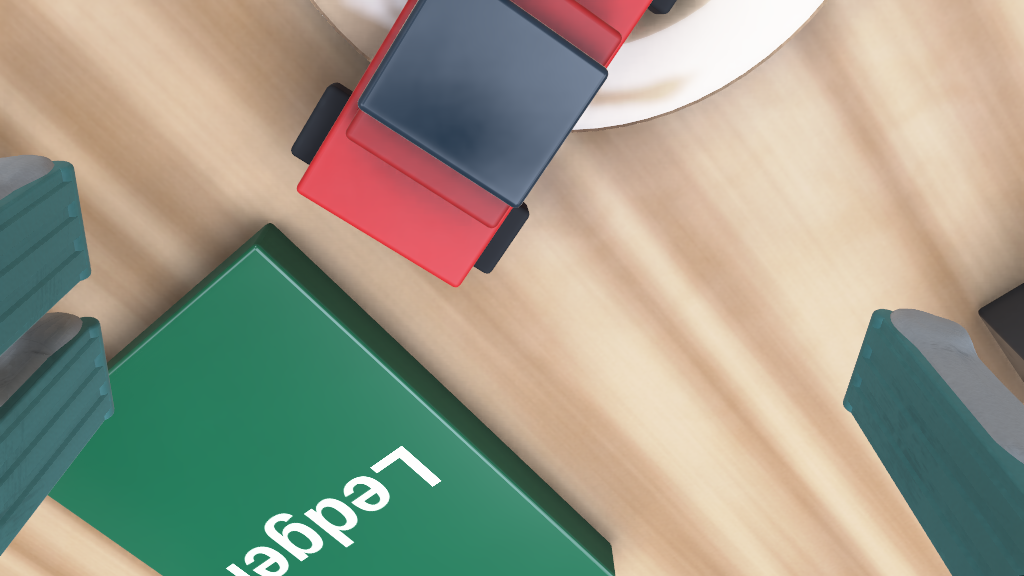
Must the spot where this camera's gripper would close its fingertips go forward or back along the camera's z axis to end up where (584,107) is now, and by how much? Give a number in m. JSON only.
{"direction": "forward", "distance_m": 0.090}

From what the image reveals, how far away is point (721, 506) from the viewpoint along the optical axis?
0.39m

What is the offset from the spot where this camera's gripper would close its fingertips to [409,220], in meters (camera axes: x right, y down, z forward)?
(-0.028, -0.027, 0.129)

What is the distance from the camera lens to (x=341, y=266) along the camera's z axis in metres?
0.33

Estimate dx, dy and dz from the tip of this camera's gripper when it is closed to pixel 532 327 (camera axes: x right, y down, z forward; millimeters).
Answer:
(13, 10, 211)

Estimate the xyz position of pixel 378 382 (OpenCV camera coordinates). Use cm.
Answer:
(-5.3, 3.7, 33.0)

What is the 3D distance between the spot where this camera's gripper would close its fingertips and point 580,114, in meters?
0.11

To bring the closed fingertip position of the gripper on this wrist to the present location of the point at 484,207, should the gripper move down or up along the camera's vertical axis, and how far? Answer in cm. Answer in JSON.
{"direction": "up", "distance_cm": 2.9}

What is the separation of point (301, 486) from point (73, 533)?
5.18 inches

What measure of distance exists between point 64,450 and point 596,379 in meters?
0.25

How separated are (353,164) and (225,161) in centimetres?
8.1

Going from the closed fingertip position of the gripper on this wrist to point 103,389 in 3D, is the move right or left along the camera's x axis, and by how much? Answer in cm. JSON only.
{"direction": "left", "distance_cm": 6.1}

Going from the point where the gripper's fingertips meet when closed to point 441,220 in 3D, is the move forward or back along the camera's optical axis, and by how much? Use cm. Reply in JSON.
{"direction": "forward", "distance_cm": 13.0}

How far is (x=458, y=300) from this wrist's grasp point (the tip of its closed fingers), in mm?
206

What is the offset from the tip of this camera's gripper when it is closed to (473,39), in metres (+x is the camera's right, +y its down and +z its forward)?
(-0.005, -0.070, 0.083)

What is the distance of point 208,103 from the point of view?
30.0 centimetres

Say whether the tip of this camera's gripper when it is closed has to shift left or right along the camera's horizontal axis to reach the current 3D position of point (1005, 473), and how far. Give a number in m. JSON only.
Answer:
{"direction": "right", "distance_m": 0.062}

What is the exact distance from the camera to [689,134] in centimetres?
30.4

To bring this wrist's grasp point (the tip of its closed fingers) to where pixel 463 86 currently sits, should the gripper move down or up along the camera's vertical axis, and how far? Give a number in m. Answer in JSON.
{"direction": "up", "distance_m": 0.059}

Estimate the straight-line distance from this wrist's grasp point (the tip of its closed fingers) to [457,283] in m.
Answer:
0.14
